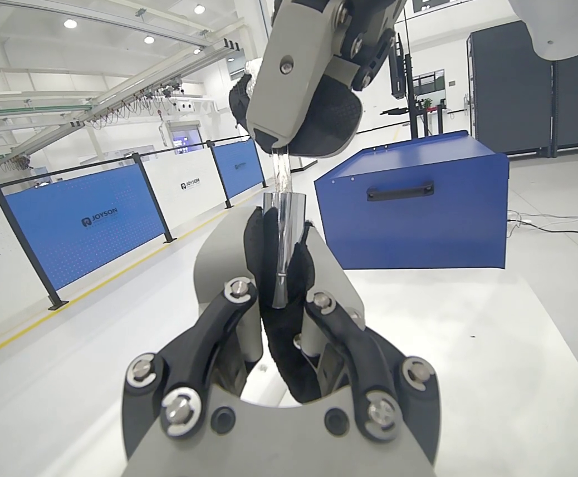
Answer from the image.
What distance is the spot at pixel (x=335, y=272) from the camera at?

0.10m.

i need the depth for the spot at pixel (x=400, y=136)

6.35m.

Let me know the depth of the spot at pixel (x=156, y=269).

2.76m.

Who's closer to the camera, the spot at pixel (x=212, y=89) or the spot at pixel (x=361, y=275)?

The spot at pixel (x=361, y=275).

